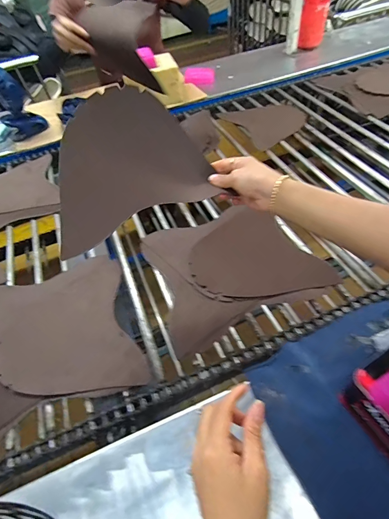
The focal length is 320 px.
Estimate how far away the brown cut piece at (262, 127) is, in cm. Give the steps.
Endpoints: (223, 120), (296, 108)
True size ≈ 23.0 cm
Apparent size = √((296 − 223)² + (120 − 108)²) = 74 px
Distance = focal length × true size / apparent size = 320 × 23.0 / 74 = 99.5 cm
